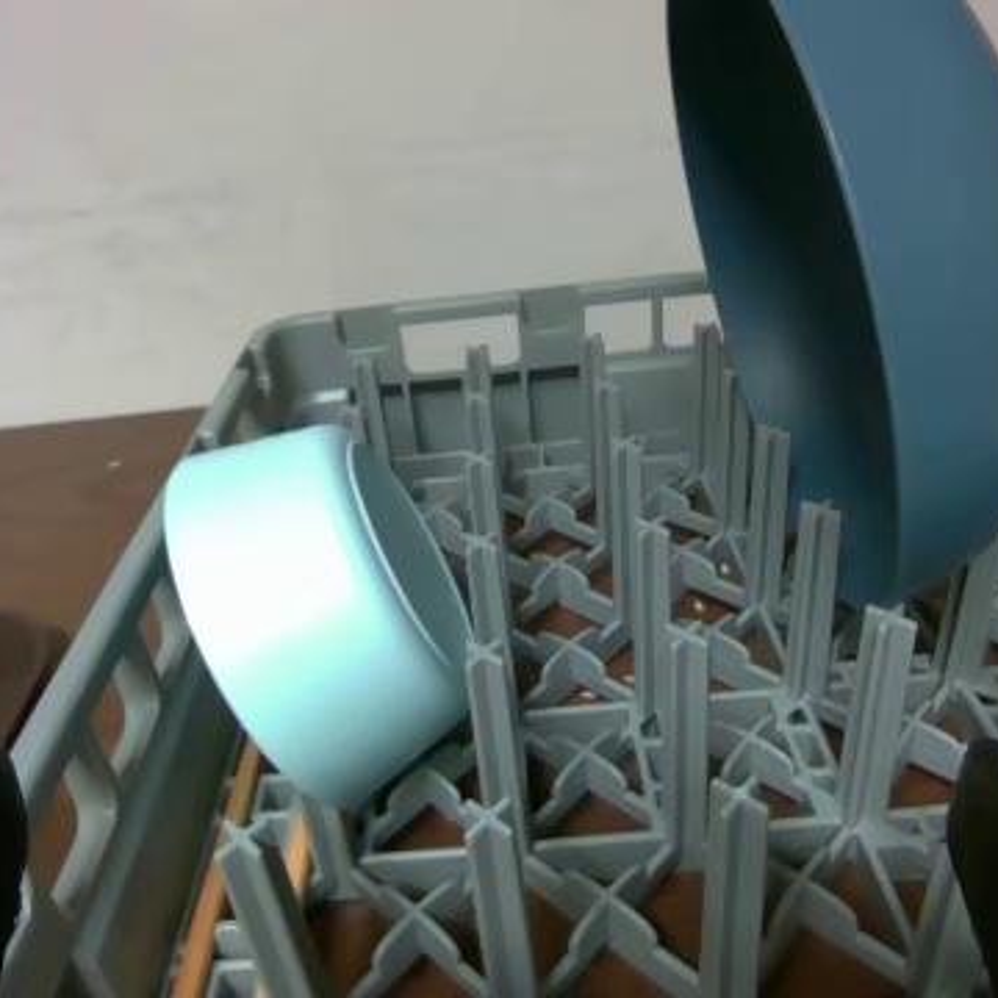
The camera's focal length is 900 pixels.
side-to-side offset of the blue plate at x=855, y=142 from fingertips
right 6.8 cm

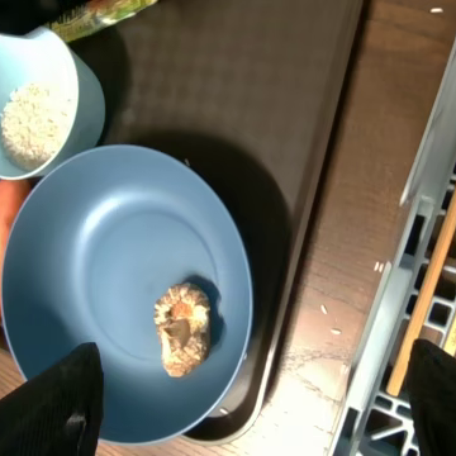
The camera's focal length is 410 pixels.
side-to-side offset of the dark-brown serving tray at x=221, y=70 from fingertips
left 3.0 cm

